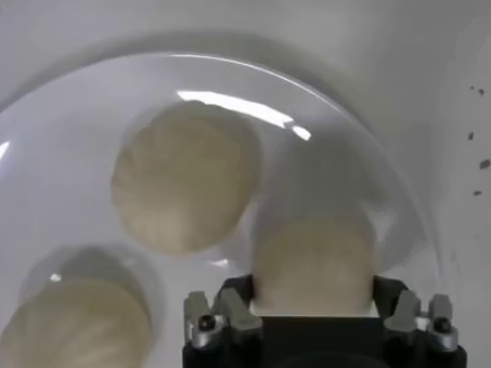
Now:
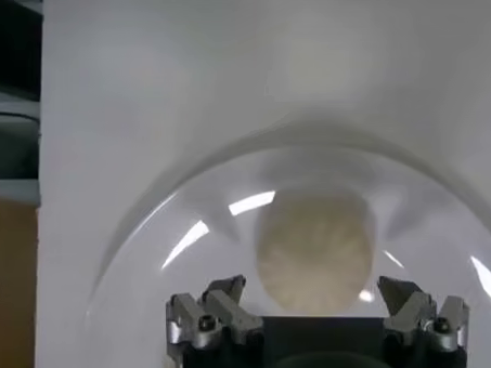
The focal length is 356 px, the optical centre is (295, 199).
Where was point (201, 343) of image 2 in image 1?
on the gripper
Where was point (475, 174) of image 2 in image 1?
[380, 93]
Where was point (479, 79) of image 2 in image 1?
out of view
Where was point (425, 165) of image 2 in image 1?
[323, 82]
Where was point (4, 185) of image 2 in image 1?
out of view
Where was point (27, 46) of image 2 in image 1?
out of view
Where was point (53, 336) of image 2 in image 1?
out of view
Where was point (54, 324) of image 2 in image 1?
out of view
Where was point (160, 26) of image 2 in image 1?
out of view
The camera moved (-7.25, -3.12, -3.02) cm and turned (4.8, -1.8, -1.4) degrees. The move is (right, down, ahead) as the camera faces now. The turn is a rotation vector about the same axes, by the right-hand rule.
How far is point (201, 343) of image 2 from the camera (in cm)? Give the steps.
Same point in image 1: it moves with the camera, so can't triangulate
Depth by eye ≈ 14.2 cm
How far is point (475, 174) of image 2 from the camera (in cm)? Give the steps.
Same point in image 1: (380, 93)
Lens distortion: small
Corrected for the turn = (380, 93) rotated by (-4.8, 1.8, 1.4) degrees = (392, 126)
Disparity in x = 392 - 475 = -83 px
Pixels from centre = 392 - 295 = 97 px
Depth = (focal length × move right - pixels from centre × move ahead) / disparity = (356 × (-7.25) - 97 × (-3.02)) / (-83) = (-2581 - (-292.94)) / (-83) = -2288.06 / (-83) = 27.6 cm
